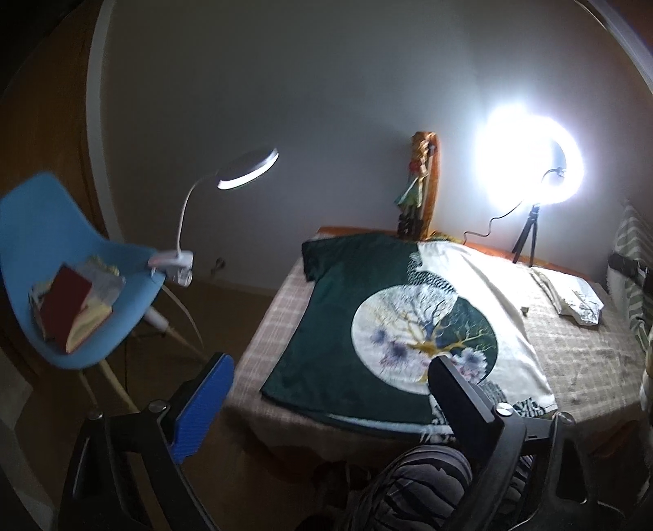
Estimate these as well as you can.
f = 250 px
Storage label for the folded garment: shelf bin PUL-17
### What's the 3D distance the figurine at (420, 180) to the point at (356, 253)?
28.4 centimeters

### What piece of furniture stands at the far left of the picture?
It is a blue chair with light-coloured legs.

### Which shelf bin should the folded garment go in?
Bin PUL-17

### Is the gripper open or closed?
The gripper is open, with its jaws spread wide apart.

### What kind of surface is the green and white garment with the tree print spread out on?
It is spread out on a flat surface covered with a pale checked cloth.

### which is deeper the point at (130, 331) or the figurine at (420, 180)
the figurine at (420, 180)

